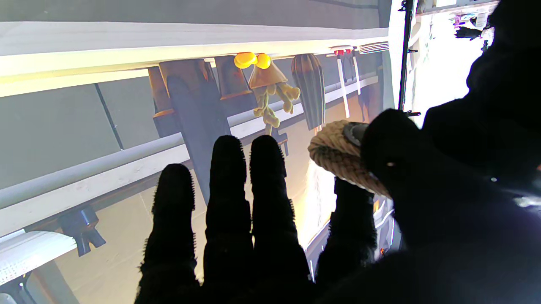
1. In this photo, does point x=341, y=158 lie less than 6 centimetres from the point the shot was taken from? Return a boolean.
False
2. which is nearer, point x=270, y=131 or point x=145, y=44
Point x=145, y=44 sits closer.
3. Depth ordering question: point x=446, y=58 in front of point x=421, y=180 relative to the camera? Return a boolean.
False
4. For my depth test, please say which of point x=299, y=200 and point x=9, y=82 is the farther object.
Farther: point x=299, y=200
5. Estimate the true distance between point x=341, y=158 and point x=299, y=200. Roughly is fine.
About 50 centimetres.
